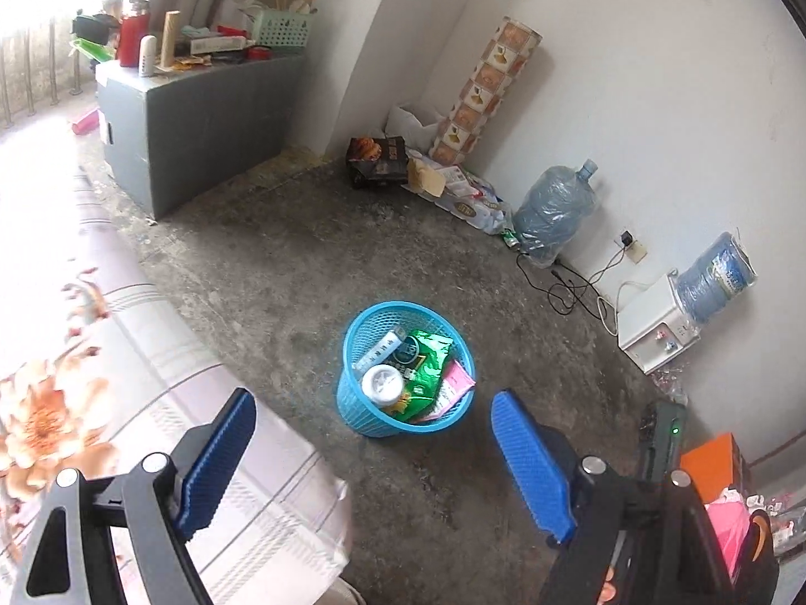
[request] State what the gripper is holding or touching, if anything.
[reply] The gripper isn't holding anything.
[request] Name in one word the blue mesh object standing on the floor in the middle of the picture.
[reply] Basket
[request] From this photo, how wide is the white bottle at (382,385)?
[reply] Probably around 6.7 centimetres.
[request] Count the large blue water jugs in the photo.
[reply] There are two large blue water jugs.
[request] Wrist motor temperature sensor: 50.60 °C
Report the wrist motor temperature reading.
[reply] 50.60 °C
